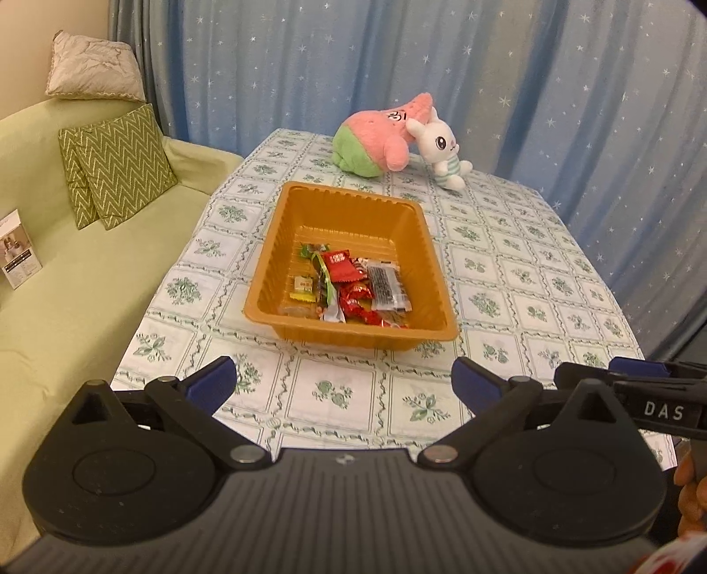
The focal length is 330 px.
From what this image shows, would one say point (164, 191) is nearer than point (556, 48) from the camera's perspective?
No

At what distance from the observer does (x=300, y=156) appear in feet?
2.325

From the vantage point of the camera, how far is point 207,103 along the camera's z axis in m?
1.110

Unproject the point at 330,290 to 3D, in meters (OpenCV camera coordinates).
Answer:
(-0.016, 0.013, 0.386)

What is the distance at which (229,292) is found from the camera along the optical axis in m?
0.392

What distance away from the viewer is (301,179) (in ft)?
2.057

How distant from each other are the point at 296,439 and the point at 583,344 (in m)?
0.459

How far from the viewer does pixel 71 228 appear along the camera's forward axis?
2.859 feet

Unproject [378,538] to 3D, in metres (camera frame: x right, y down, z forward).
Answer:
(0.005, 0.040, 0.039)

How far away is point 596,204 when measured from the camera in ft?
2.727

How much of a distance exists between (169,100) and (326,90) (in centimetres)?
70.1

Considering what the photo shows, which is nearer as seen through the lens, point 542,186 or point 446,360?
point 446,360

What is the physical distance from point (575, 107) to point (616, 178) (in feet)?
0.901

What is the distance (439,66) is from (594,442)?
1.008 metres

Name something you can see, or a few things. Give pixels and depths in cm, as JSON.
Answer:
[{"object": "snacks", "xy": [354, 286], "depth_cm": 40.7}, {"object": "orange tray", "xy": [349, 208], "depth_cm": 50.1}, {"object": "counter", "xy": [508, 274], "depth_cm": 51.6}, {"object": "blue curtain", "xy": [397, 57], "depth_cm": 79.5}, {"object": "pale green sofa", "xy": [66, 310], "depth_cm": 65.1}, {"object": "white plush rabbit", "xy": [442, 149], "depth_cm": 63.8}]

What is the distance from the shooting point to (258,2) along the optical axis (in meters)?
0.779

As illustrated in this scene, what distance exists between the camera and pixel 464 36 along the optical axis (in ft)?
2.305

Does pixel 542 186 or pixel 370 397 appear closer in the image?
pixel 370 397
